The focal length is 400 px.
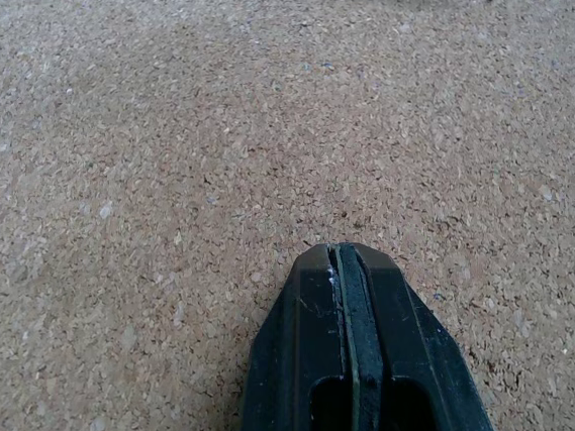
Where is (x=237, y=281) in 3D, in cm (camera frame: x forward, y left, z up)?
(10.3, 1.3, -1.7)

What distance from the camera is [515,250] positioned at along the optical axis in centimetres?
10.3

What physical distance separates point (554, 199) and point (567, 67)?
56 mm

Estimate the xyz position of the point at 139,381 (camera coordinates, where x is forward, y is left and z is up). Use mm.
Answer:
(92, 34, -39)

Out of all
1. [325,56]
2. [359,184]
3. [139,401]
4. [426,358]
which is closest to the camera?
[426,358]

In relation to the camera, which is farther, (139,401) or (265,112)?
(265,112)

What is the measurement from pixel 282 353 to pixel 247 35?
0.395ft

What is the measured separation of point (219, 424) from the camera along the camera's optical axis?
0.286 ft

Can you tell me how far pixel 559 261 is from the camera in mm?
101

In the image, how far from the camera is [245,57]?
142 millimetres

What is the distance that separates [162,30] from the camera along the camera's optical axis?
0.15 meters

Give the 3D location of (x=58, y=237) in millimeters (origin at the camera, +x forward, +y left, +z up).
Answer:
(111, 63, -6)

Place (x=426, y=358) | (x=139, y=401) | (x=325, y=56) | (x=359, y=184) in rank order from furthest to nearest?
(x=325, y=56)
(x=359, y=184)
(x=139, y=401)
(x=426, y=358)

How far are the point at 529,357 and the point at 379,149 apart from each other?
68mm

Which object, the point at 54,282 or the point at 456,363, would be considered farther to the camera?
the point at 54,282

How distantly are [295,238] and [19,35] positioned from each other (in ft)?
0.44

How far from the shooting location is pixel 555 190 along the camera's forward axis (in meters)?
0.11

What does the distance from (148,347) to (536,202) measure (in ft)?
0.36

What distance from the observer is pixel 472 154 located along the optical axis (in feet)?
0.39

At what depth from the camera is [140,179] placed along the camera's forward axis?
119 mm

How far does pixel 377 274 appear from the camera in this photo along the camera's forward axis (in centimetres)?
7.8

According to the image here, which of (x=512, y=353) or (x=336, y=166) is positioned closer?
(x=512, y=353)
